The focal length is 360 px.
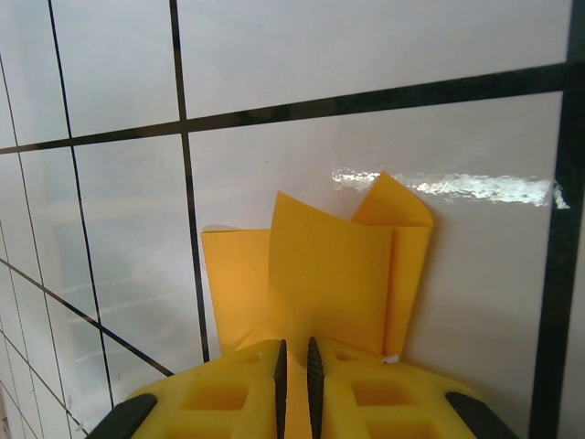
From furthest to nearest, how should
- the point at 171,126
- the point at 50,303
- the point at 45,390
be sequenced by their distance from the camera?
the point at 45,390 > the point at 50,303 > the point at 171,126

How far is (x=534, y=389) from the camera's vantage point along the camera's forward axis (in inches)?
2.45

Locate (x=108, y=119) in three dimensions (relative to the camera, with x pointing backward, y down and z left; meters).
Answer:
(-0.148, -0.043, 0.076)

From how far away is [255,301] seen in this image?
10.6 cm

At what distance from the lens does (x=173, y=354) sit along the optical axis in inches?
5.80

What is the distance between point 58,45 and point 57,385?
0.850 ft

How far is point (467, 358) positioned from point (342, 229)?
0.116 feet

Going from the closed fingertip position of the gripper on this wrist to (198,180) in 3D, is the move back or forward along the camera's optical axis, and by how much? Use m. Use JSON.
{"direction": "forward", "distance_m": 0.022}

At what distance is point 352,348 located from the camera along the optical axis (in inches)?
3.18

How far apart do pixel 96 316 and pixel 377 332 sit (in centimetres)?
17.7

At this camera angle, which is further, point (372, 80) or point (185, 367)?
point (185, 367)

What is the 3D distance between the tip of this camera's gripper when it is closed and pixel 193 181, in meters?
0.063

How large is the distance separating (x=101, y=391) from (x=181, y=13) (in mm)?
215

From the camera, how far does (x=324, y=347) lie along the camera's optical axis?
0.081 m

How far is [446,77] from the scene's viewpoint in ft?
0.205

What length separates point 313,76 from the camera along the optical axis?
8.0 cm

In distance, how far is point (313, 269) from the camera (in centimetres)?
8.9

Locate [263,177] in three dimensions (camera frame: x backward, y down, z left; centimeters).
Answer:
(-9.6, -1.2, 0.8)

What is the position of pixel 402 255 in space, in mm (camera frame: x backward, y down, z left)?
(-73, 7, -22)

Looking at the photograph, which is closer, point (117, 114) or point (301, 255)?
point (301, 255)

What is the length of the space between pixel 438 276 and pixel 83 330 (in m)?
0.222

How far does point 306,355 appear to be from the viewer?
0.096 meters

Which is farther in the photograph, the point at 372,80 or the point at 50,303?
the point at 50,303

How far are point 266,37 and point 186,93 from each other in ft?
0.120

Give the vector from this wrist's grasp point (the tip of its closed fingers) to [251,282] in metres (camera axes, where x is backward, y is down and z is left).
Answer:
(-0.013, -0.017, 0.014)

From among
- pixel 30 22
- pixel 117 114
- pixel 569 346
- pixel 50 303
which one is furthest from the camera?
pixel 50 303

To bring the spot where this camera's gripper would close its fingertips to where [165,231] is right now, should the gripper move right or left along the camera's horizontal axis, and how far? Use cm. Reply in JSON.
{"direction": "left", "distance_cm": 4.9}
